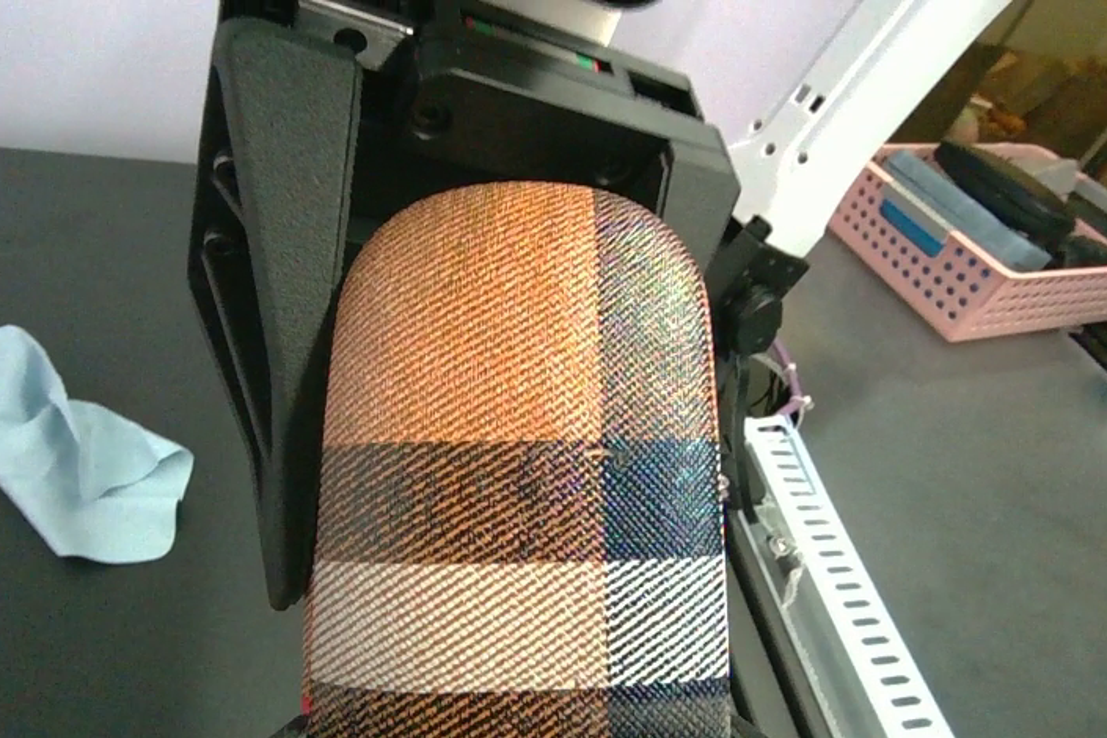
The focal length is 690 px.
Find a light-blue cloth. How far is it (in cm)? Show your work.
Pixel: (91, 474)
Endpoints: (25, 515), (104, 409)
Size in the image = √((104 − 25)² + (515 − 409)²) = 132 px
Physical size ≈ 6.6 cm
Depth = focal length × physical size / size in the image = 690 × 6.6 / 132 = 34.5 cm
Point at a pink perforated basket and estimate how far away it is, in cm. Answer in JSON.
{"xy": [979, 299], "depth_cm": 57.6}
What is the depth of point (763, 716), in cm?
33.9
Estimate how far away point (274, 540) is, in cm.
11.7
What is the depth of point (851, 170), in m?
0.353
